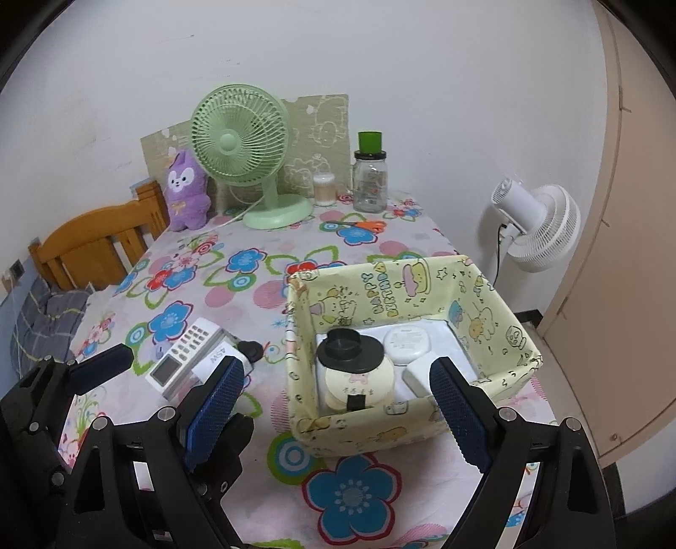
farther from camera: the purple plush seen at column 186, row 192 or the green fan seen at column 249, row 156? The purple plush
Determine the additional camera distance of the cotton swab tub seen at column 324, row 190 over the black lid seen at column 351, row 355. Roughly 347 mm
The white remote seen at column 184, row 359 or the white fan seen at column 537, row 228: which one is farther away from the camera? The white fan
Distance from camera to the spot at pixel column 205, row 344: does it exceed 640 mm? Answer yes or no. No
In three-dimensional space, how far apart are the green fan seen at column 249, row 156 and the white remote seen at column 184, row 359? Roughly 358 mm
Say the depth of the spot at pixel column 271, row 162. Roughly 439 mm
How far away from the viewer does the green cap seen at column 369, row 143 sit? Roughly 486 mm
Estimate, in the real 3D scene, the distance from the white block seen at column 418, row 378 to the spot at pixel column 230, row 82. Roughly 731 mm
